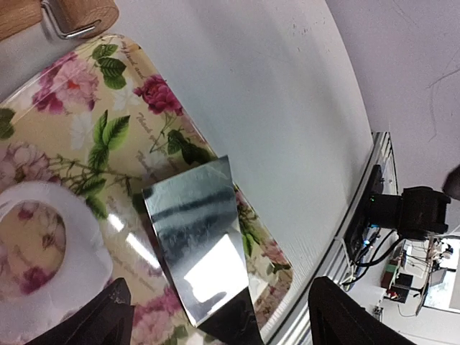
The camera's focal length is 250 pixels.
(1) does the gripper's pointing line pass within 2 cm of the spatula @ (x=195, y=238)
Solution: no
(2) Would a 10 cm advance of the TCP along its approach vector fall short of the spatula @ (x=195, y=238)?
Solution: no
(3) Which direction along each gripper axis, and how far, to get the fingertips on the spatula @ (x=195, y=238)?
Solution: 2.1 cm left, 3.3 cm down and 7.2 cm forward
